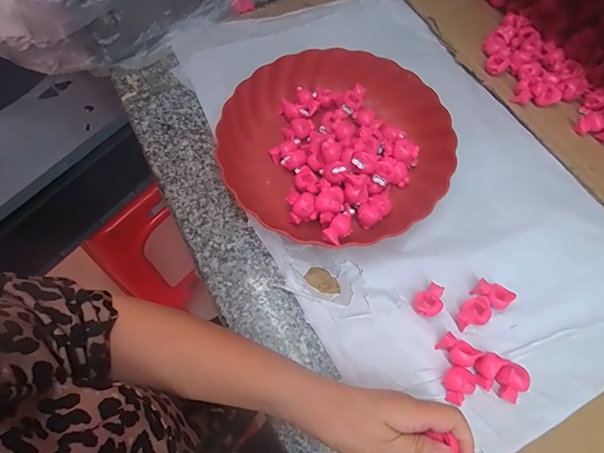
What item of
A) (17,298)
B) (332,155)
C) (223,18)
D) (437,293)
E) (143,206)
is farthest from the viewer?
(143,206)

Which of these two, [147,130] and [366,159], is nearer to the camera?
[366,159]

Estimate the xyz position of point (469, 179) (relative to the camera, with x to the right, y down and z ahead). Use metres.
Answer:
(0.186, -0.052, 0.426)

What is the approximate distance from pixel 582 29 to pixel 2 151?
40.22 inches

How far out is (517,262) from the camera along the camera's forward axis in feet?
1.28

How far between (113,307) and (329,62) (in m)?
0.36

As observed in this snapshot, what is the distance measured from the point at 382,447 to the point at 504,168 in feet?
1.07

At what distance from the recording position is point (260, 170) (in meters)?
0.43

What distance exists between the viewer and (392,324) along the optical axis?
1.200ft

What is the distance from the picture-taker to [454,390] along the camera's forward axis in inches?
12.95

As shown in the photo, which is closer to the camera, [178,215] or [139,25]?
[178,215]

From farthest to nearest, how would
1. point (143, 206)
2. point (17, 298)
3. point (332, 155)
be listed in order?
1. point (143, 206)
2. point (332, 155)
3. point (17, 298)

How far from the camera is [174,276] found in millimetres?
977

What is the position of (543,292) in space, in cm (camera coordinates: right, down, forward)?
(23.6, 6.5, 37.6)

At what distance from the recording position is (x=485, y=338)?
0.36 metres

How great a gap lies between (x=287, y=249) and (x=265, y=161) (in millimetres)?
115

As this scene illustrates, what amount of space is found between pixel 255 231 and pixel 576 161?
0.37 m

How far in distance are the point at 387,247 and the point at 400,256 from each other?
0.62 inches

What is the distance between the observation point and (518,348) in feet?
1.17

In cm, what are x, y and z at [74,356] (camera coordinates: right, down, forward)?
(-16.4, 9.3, 27.7)

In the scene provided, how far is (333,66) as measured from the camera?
464mm

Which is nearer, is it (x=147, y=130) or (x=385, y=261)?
(x=385, y=261)

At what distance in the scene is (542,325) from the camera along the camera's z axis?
363 mm
